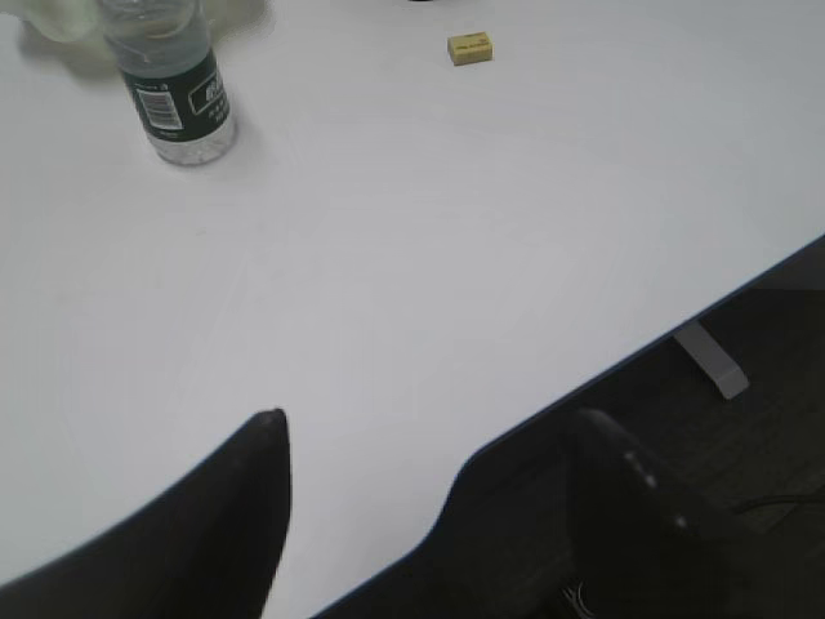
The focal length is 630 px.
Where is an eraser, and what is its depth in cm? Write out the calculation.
Position in the image: (469, 48)
Edge pixels: (449, 52), (492, 45)
Span in pixels = √((492 - 449)² + (52 - 45)²) = 44 px
True span ≈ 3.4 cm
Distance = focal length × true span / span in pixels = 630 × 3.4 / 44 = 48.7 cm
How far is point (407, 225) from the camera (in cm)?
41.1
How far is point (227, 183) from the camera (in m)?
0.426
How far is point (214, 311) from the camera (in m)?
0.373
